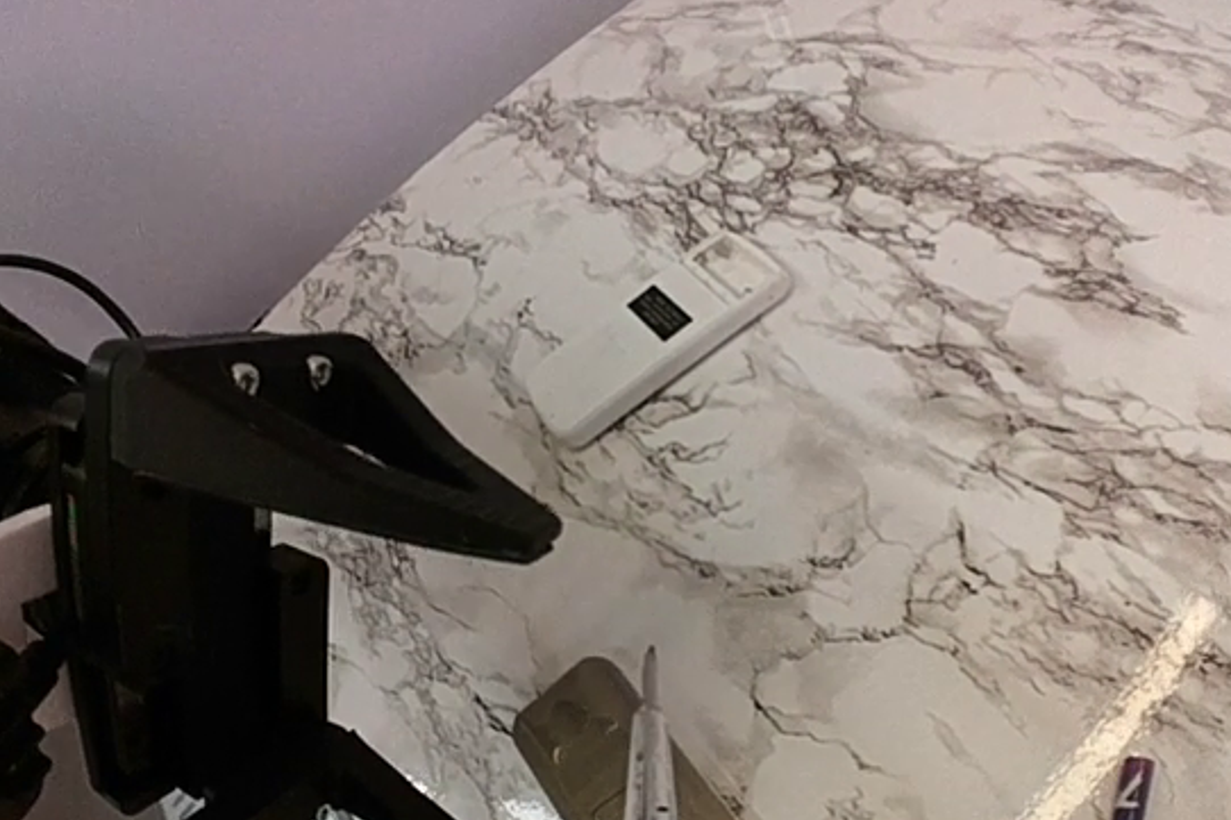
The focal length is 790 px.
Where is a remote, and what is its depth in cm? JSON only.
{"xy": [723, 287], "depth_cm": 35.9}
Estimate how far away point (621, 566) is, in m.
0.323
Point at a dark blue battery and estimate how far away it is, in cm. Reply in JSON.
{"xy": [1132, 798], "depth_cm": 19.3}
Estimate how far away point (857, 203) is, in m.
0.371
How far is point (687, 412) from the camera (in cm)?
35.0
